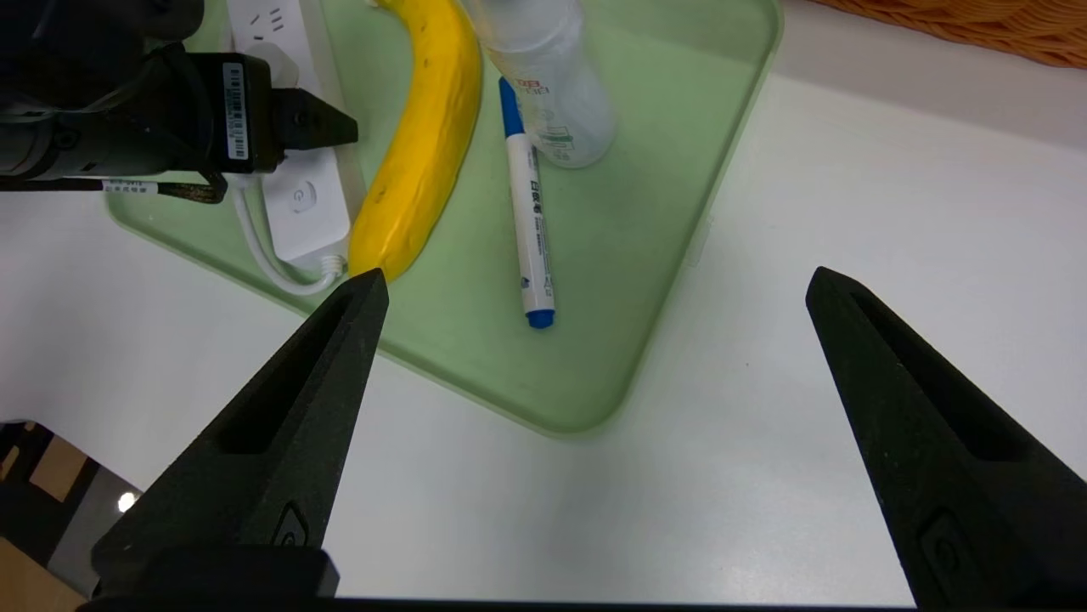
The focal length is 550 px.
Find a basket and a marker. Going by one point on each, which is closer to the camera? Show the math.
Basket: at (1032, 28), depth: about 24.7 cm
Marker: at (537, 291), depth: about 28.6 cm
Depths: 24.7 < 28.6
Answer: basket
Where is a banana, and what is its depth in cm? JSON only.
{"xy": [409, 192], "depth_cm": 29.1}
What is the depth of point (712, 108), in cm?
29.8
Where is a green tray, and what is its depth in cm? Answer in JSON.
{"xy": [681, 52], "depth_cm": 30.7}
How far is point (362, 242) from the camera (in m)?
0.294
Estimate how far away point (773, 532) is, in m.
0.259
